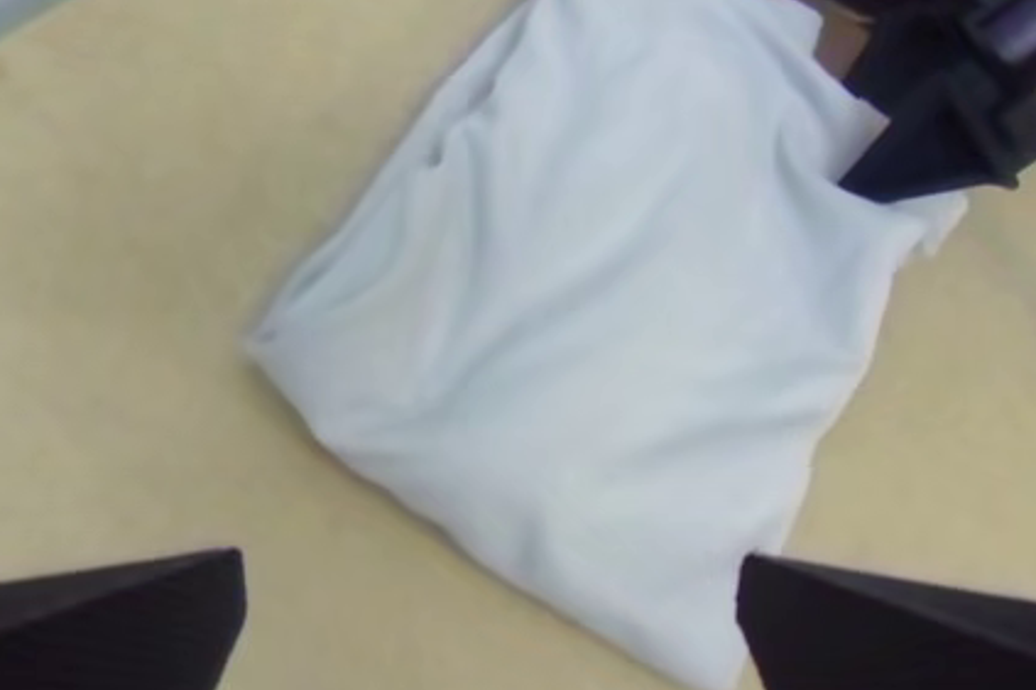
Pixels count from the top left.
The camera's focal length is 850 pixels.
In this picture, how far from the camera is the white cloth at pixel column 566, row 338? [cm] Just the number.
30
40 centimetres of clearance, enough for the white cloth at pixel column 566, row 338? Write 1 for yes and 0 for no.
1
